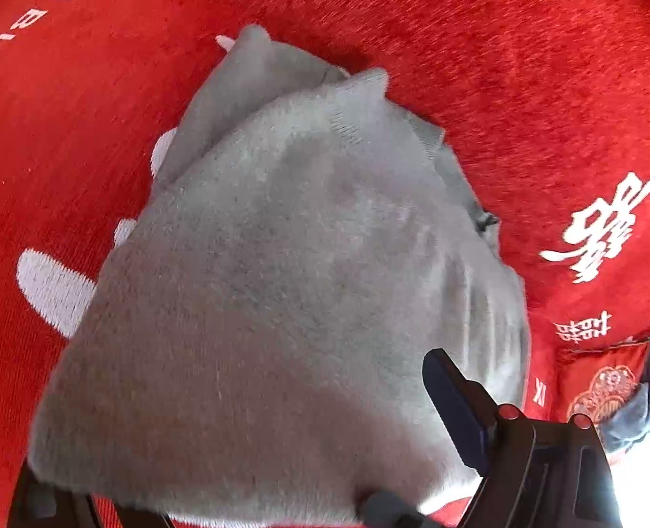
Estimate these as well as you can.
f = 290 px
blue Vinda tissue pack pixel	Not in the image.
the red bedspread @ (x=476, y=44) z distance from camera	0.14 m.
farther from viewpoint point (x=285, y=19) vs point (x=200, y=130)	Point (x=285, y=19).
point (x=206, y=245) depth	0.10 m.
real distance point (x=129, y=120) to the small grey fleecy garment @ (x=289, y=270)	0.12 m.
